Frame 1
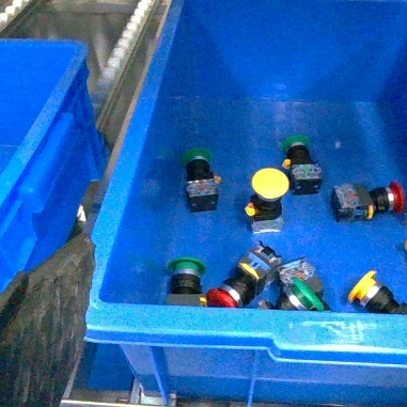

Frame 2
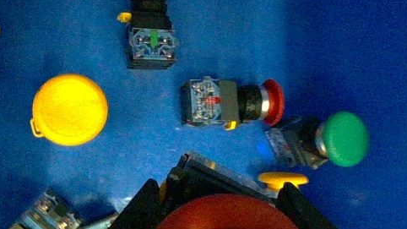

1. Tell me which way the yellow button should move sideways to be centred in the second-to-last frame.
left
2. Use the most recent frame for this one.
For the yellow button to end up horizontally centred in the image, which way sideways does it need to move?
right
